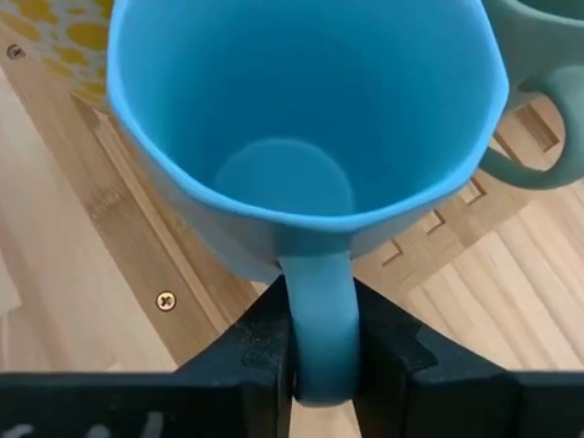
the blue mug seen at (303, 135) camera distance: 15.1 cm
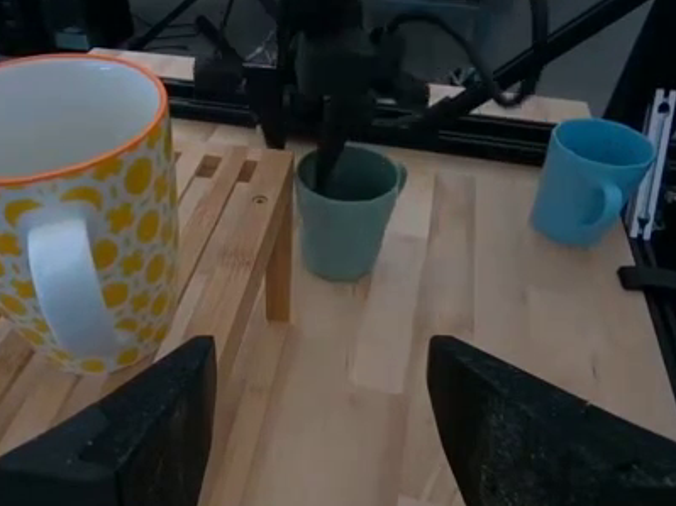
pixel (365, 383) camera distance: 42.7 cm
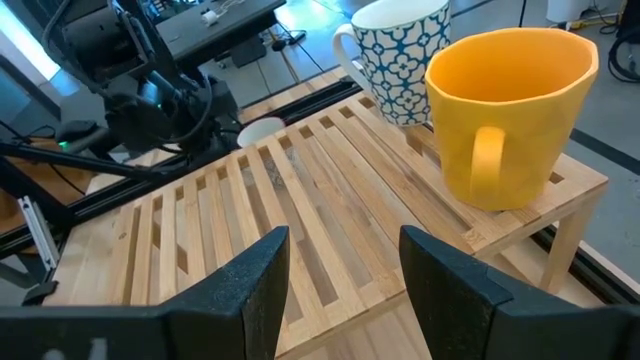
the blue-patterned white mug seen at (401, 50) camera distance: 26.5 cm
